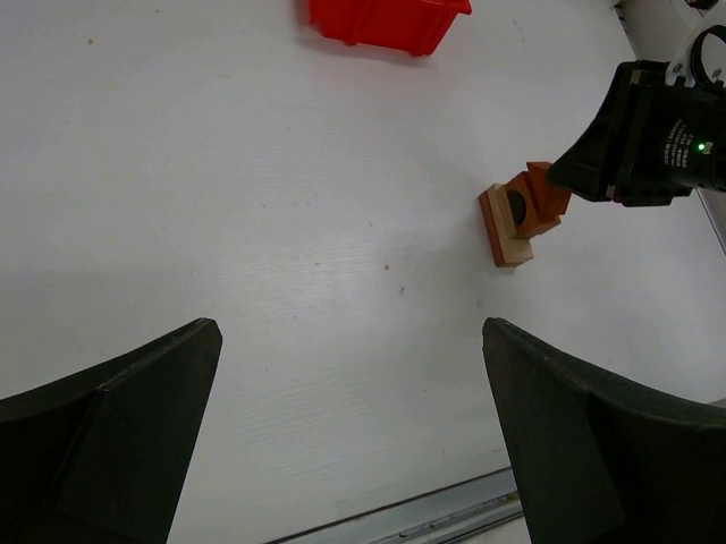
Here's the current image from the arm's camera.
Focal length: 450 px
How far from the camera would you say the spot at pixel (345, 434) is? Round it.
about 37 cm
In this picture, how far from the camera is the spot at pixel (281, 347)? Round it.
about 37 cm
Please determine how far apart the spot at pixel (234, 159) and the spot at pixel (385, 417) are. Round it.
about 27 cm
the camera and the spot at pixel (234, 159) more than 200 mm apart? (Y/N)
Y
